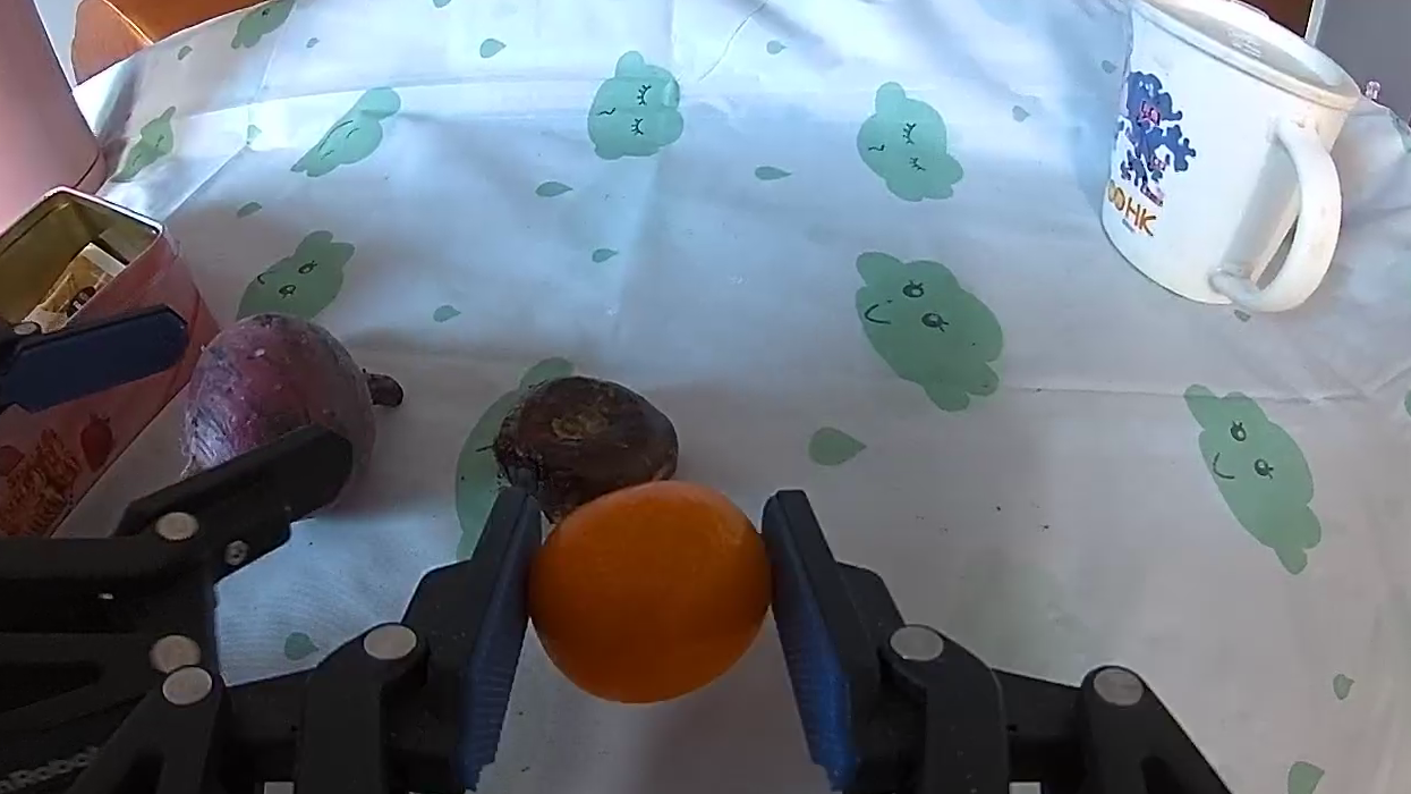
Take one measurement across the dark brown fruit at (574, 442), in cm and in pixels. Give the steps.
Actual size ≈ 3.8 cm
Endpoints: (501, 471), (658, 409)
Apparent size = sqrt((658 - 501)^2 + (471 - 409)^2) = 169 px
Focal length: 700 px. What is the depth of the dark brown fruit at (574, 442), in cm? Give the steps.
Distance from the camera = focal length * actual size / apparent size = 700 * 3.8 / 169 = 15.7 cm
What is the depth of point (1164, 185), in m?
0.185
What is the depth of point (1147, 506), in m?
0.142
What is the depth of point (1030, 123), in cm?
26.4
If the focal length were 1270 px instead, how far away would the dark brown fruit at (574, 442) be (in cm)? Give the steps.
Distance from the camera = focal length * actual size / apparent size = 1270 * 3.8 / 169 = 28.6 cm
